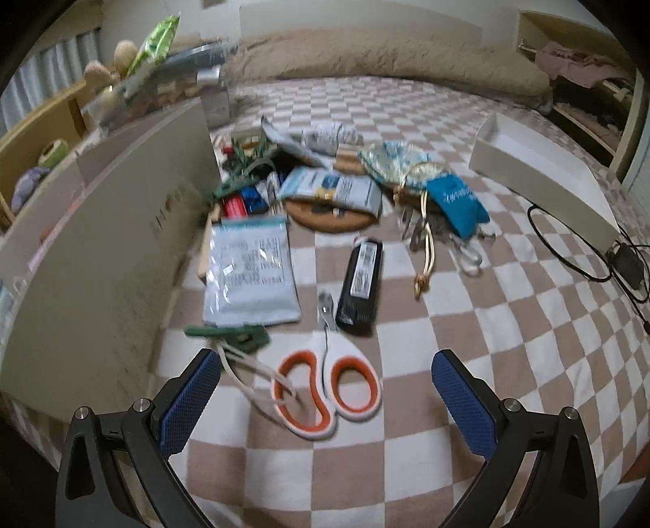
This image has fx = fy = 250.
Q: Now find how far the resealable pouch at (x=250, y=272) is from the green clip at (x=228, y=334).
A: 0.054 metres
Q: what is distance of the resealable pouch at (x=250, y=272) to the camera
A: 0.180 metres
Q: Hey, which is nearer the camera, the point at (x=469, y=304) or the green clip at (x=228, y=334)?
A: the green clip at (x=228, y=334)
